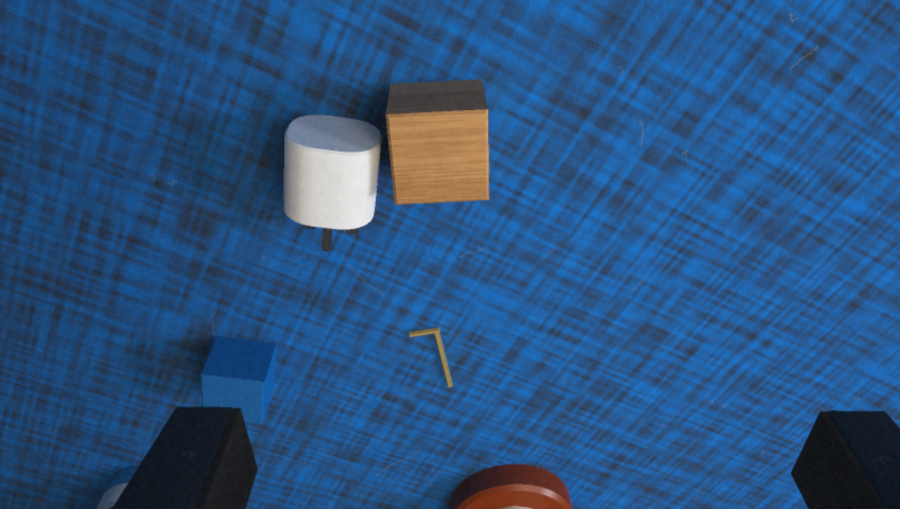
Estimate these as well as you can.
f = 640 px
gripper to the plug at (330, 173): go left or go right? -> Left, as far as I can tell.
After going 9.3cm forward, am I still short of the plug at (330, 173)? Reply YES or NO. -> YES
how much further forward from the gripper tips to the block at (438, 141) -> 19.0cm forward.
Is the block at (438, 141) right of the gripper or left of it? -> Looks like left.
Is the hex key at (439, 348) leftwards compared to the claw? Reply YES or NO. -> YES
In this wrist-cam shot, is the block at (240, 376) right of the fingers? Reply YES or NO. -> NO
